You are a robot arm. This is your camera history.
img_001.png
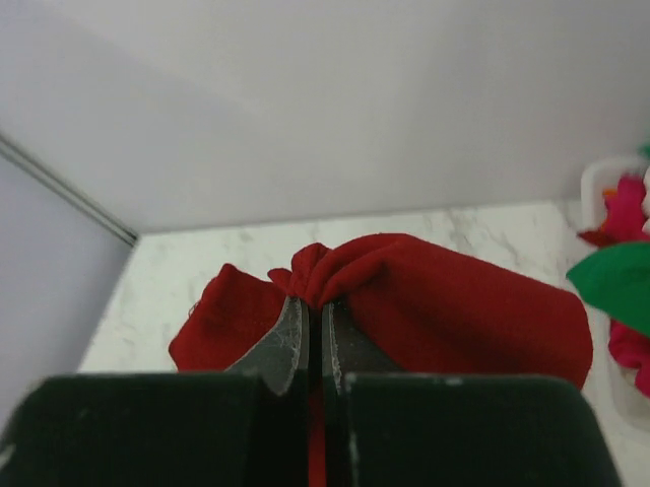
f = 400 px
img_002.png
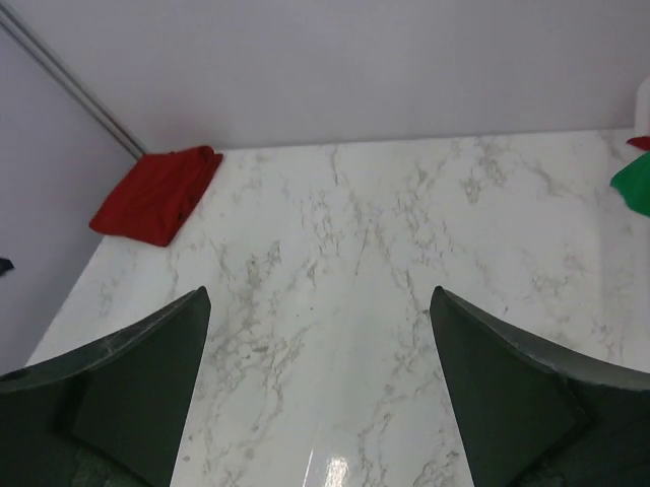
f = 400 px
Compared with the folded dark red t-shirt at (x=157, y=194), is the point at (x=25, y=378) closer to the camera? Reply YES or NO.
YES.
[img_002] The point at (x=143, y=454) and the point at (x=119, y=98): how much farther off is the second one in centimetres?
73.3
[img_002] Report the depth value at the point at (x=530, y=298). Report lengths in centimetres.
47.9
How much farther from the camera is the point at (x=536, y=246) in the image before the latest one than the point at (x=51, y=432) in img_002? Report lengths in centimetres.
56.0
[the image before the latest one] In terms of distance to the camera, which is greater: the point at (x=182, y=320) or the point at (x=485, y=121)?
point at (x=182, y=320)
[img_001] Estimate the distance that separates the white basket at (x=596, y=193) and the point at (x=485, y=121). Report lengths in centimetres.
17.7
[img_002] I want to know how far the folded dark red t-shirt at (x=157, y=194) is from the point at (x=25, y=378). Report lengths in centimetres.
76.2
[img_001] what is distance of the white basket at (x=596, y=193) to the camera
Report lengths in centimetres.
52.7
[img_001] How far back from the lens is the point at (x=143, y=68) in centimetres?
56.8
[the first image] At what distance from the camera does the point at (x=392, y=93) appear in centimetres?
52.5
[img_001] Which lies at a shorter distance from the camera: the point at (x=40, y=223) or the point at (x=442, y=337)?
point at (x=442, y=337)
